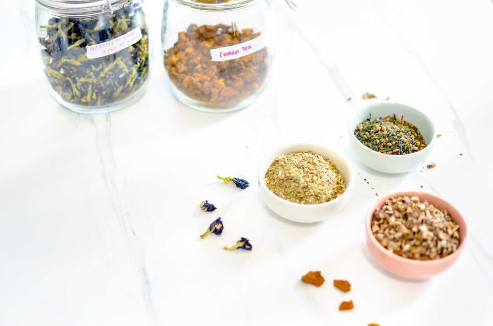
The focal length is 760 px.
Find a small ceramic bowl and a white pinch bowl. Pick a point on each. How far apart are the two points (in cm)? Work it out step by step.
Small ceramic bowl: pixel (407, 263), depth ≈ 55.6 cm
White pinch bowl: pixel (305, 208), depth ≈ 59.8 cm
Offset in the image plane ≈ 8.0 cm
Depth offset = 59.8 - 55.6 = 4.2 cm
Total distance = √(offset in the image plane² + depth offset²) = √(8.0² + 4.2²) = 9.0 cm
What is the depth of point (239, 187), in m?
0.659
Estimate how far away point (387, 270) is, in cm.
58.3
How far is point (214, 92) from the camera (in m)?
0.720
